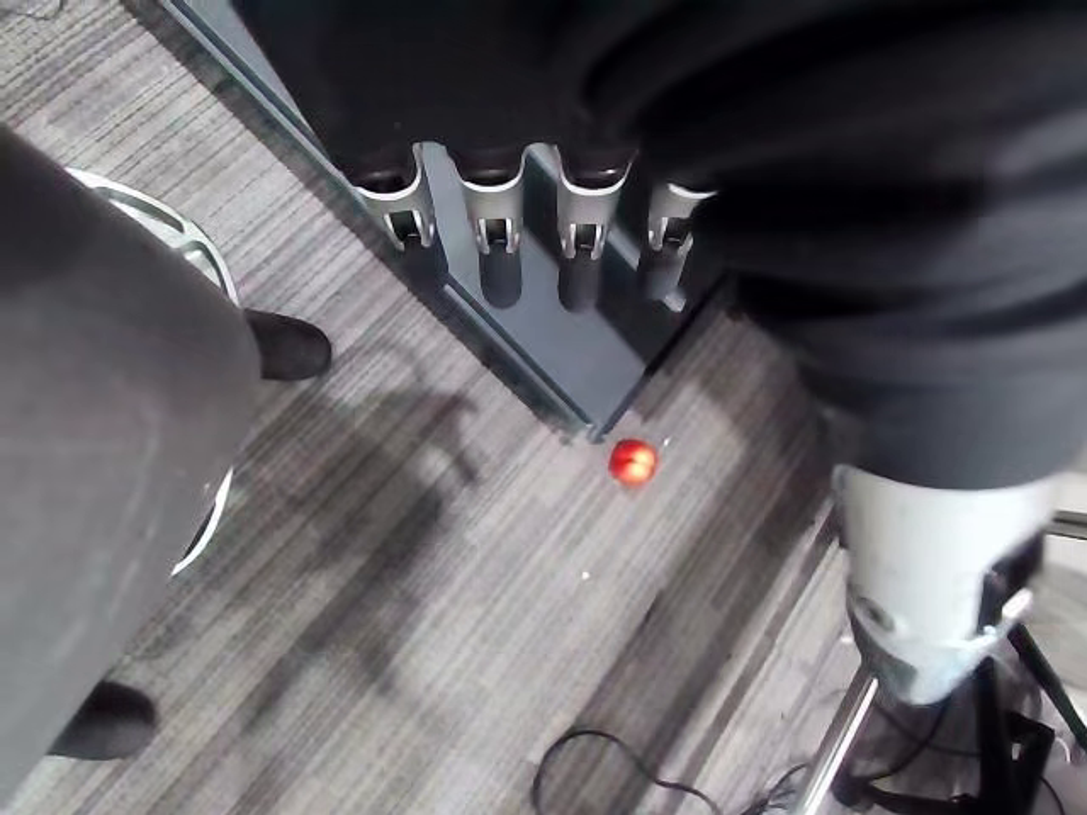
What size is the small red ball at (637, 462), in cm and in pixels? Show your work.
True size ≈ 6.1 cm
Edges: (610, 462), (656, 462)
Size in the image = 656 - 610 = 46 px
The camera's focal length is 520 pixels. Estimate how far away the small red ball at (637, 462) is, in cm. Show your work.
Distance = focal length × true size / size in the image = 520 × 6.1 / 46 = 69.0 cm
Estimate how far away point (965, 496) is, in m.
0.08
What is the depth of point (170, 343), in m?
0.17
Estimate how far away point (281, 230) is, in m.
0.58
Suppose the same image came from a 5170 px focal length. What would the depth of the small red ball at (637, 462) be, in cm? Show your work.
Distance = focal length × true size / size in the image = 5170 × 6.1 / 46 = 685.6 cm
